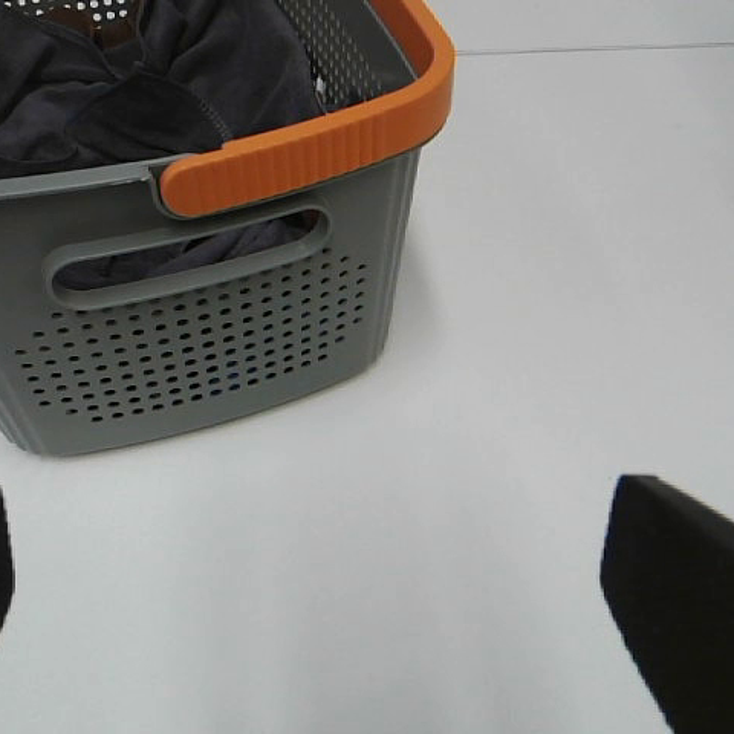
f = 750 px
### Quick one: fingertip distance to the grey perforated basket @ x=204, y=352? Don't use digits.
twenty-five centimetres

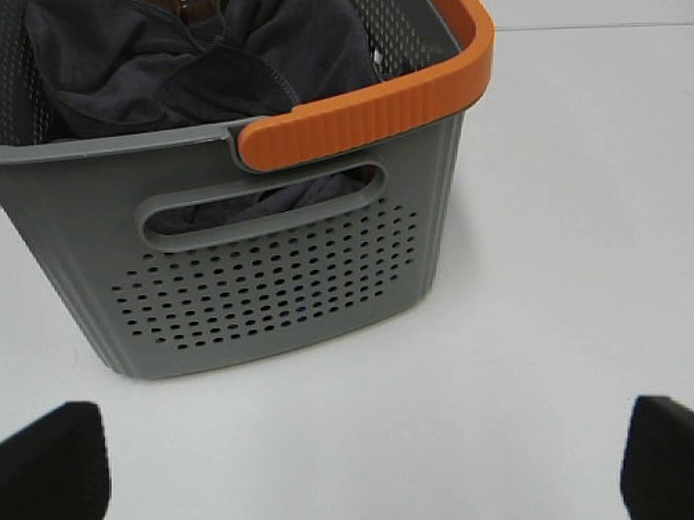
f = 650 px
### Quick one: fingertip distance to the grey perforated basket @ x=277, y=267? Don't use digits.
twenty-four centimetres

